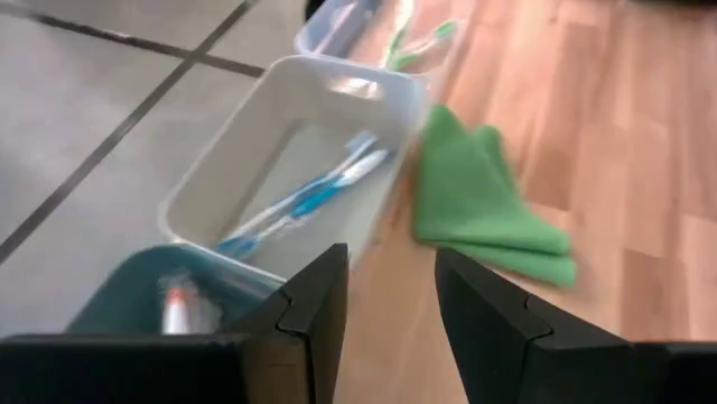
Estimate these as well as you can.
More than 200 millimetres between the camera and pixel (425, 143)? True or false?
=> True
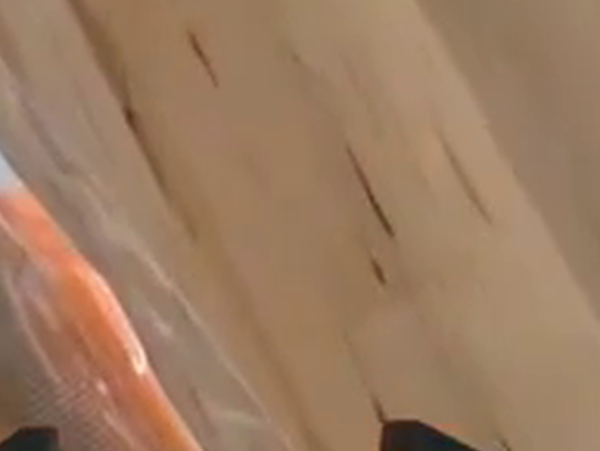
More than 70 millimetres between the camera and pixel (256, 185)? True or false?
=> True
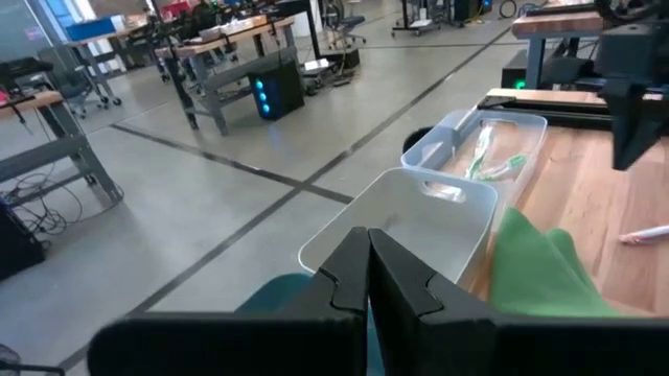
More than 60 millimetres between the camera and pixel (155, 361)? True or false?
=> False
